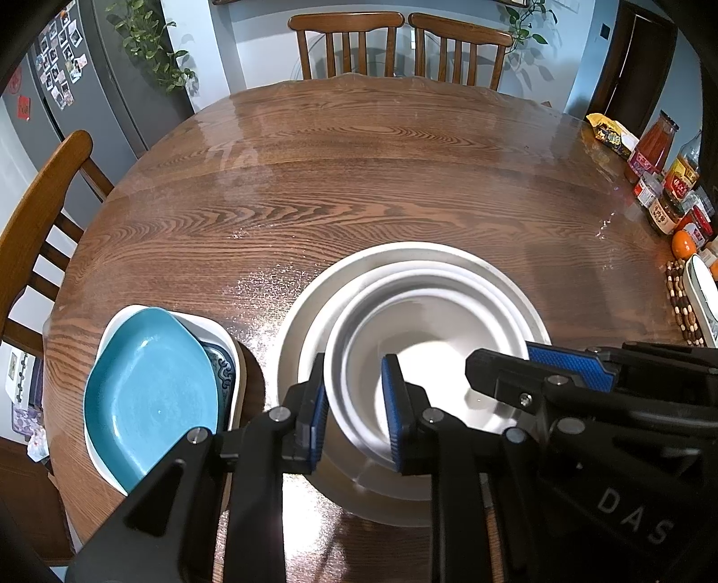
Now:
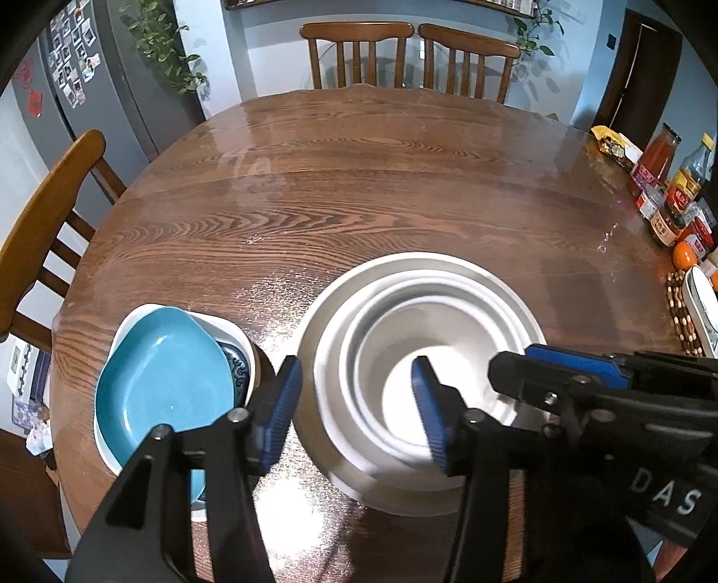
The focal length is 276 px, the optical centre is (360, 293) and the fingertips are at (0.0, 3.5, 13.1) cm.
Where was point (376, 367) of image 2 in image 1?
[368, 364]
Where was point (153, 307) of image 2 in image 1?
[137, 309]
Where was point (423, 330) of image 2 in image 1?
[418, 325]
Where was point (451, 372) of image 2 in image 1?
[443, 369]
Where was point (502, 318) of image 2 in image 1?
[502, 311]
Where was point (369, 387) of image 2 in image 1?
[361, 385]
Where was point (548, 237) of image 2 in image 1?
[547, 224]
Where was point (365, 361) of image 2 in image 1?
[356, 357]
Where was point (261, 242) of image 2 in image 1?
[247, 237]
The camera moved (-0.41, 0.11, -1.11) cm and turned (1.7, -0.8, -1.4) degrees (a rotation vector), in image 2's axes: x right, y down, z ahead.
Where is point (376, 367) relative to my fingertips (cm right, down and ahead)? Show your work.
Match in image 1: (368, 364)
Lens distortion: small
Corrected for the turn = (368, 364) rotated by (-1.7, 0.8, 1.4) degrees = (370, 373)
Parallax in x = 370 − 376 = -6 px, too small to triangulate
Depth ≈ 14.6 cm
Right of the camera ≈ 0.9 cm
Down from the camera ≈ 4.1 cm
Offset = (right, down, depth) − fingertips = (0.9, 4.1, 14.6) − (0.0, 3.5, 13.1) = (0.9, 0.6, 1.5) cm
Is that point where the fingertips would close? maybe
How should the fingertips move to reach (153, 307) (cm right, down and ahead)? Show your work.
Match in image 1: (137, 309)
Lens distortion: too large to triangulate
Depth ≈ 16.7 cm
Right of the camera ≈ -15.8 cm
Down from the camera ≈ 1.1 cm
Offset = (right, down, depth) − fingertips = (-15.8, 1.1, 16.7) − (0.0, 3.5, 13.1) = (-15.8, -2.4, 3.6) cm
Is that point where the fingertips would close? no
